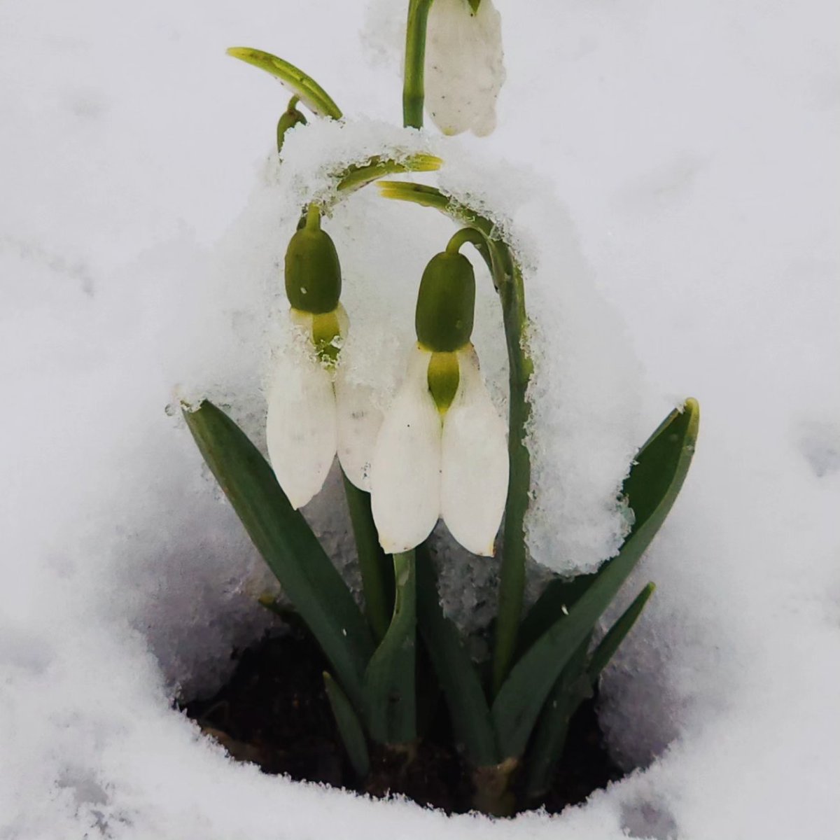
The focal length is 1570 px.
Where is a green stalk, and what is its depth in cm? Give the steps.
Position in the image: (517, 403)
Opposite edges: (471, 210), (500, 684)
Apparent size = sqrt((500 - 471)**2 + (684 - 210)**2) = 475 px
Real size ~ 5.0 cm
Depth = focal length * real size / apparent size = 1570 * 5.0 / 475 = 16.5 cm
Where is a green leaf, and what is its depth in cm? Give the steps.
Position in the image: (605, 583)
Opposite edges: (500, 747), (698, 409)
Apparent size = sqrt((698 - 500)**2 + (747 - 409)**2) = 392 px
Real size ~ 4.6 cm
Depth = focal length * real size / apparent size = 1570 * 4.6 / 392 = 18.4 cm
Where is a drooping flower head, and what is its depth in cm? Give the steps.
Position in the image: (441, 425)
Opposite edges: (421, 542), (449, 252)
Apparent size = sqrt((449 - 421)**2 + (542 - 252)**2) = 291 px
Real size ~ 2.8 cm
Depth = focal length * real size / apparent size = 1570 * 2.8 / 291 = 15.1 cm
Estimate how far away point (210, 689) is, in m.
0.219
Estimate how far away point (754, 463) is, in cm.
21.6
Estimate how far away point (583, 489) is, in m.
0.181
